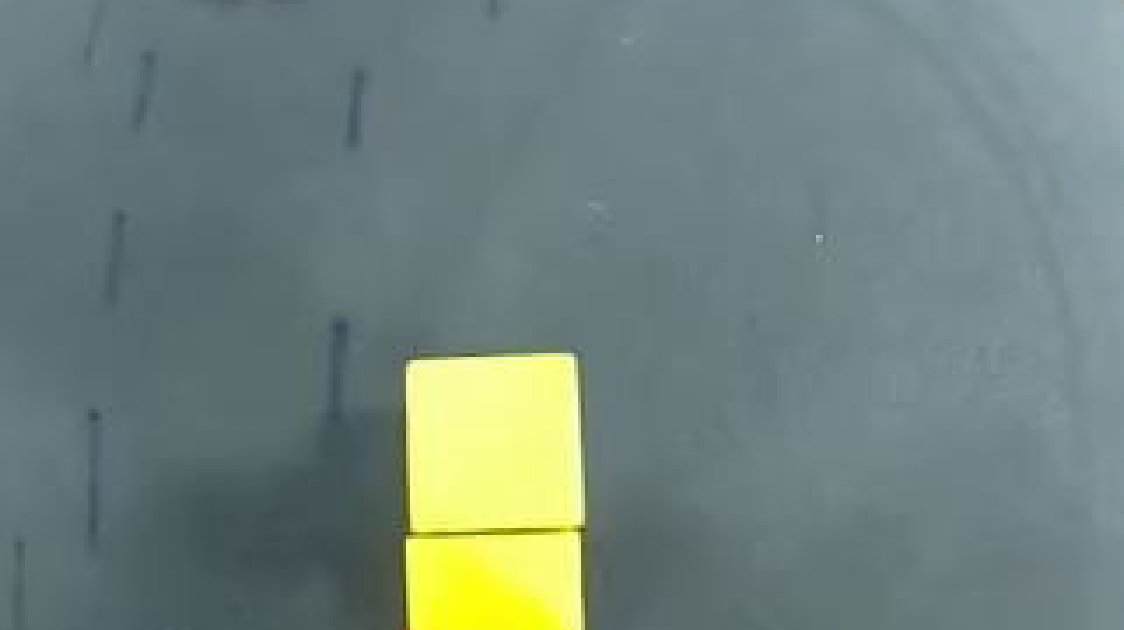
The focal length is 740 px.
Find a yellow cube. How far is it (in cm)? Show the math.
Location: (491, 418)
Edges: (407, 446), (578, 441)
Apparent size = sqrt((578 - 407)^2 + (446 - 441)^2) = 171 px
Real size: about 3.0 cm
Distance = focal length * real size / apparent size = 740 * 3.0 / 171 = 13.0 cm
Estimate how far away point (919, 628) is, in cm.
20.3
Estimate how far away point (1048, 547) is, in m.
0.20
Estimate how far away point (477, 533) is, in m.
0.13
